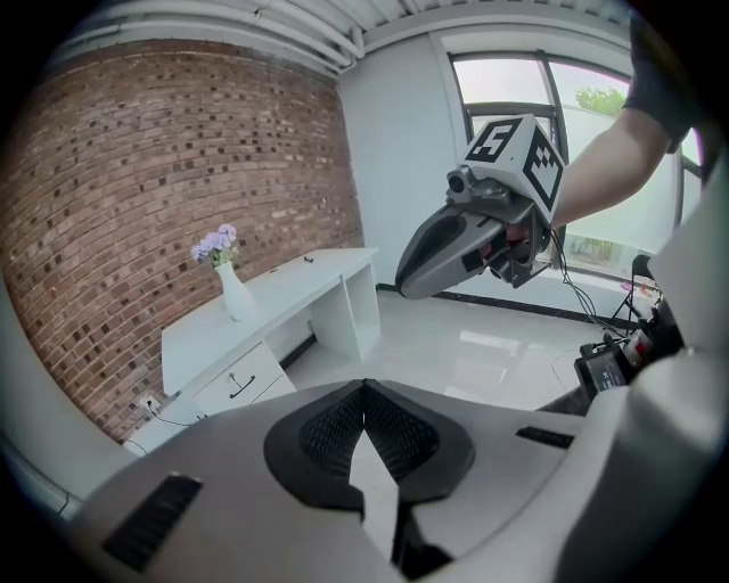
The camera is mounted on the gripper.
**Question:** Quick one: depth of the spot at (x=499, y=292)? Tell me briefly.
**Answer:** 1.46 m from the camera.

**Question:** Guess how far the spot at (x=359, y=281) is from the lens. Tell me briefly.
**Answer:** 1.26 m from the camera.

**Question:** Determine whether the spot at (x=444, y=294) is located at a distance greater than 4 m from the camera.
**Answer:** no

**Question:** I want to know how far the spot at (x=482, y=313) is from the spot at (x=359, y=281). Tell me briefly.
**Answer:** I'd say 1.22 m.

